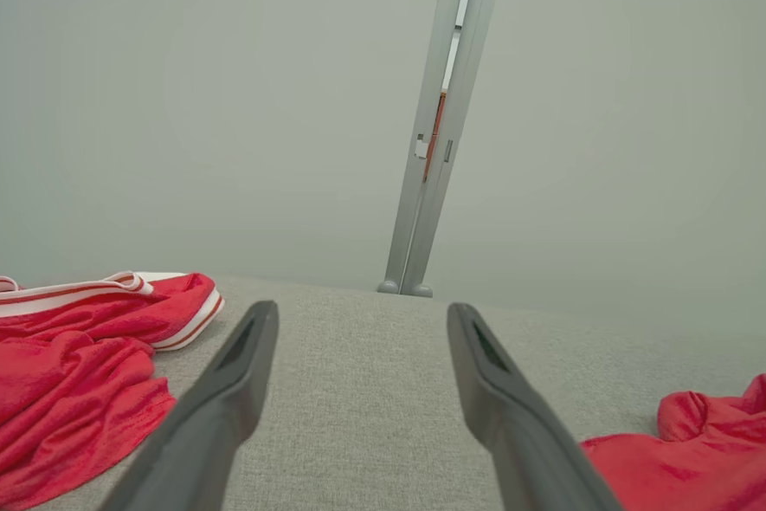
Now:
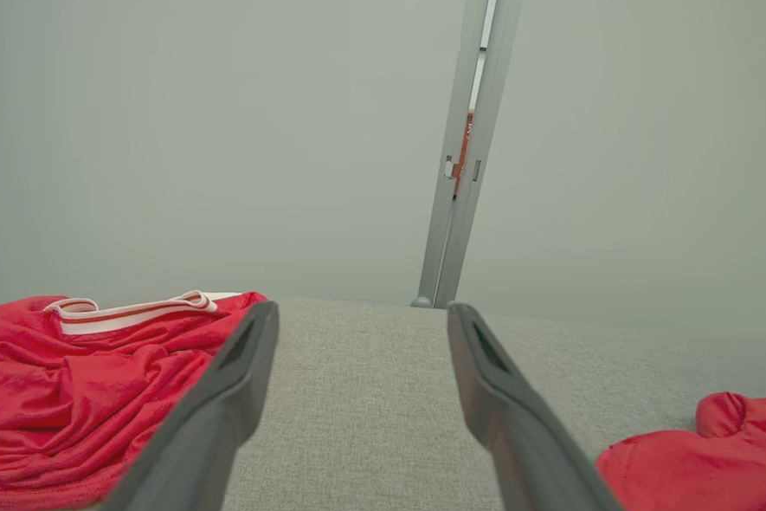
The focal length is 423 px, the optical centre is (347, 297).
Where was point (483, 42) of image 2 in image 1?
[458, 20]
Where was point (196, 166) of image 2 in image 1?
[149, 134]
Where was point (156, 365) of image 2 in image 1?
[75, 354]
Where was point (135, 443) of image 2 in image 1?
[45, 444]
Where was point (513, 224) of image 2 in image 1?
[483, 209]
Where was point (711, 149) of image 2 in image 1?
[682, 140]
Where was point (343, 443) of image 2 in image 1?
[286, 443]
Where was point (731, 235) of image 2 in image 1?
[696, 228]
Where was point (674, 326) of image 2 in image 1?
[636, 316]
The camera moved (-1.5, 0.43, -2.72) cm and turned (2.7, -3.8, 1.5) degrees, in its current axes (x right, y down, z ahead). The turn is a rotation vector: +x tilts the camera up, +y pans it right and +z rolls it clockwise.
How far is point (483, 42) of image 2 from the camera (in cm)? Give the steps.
Match in image 1: (458, 20)
Lens distortion: small
Corrected for the turn = (458, 20) rotated by (-2.7, 3.8, -1.5) degrees = (478, 40)
Shift in x = 478 - 483 = -5 px, too small to triangulate
Depth ~ 62.9 cm
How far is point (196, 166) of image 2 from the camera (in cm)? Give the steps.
Match in image 1: (149, 134)
Lens distortion: small
Corrected for the turn = (149, 134) rotated by (-2.7, 3.8, -1.5) degrees = (181, 165)
Shift in x = 181 - 196 = -15 px
Pixels from centre = 181 - 347 = -166 px
Depth = (focal length * move right - pixels from centre * move ahead) / shift = (423 * (-1.5) - (-166) * (-2.72)) / (-15) = (-634.5 - 451.52) / (-15) = -1086.02 / (-15) = 72.4 cm
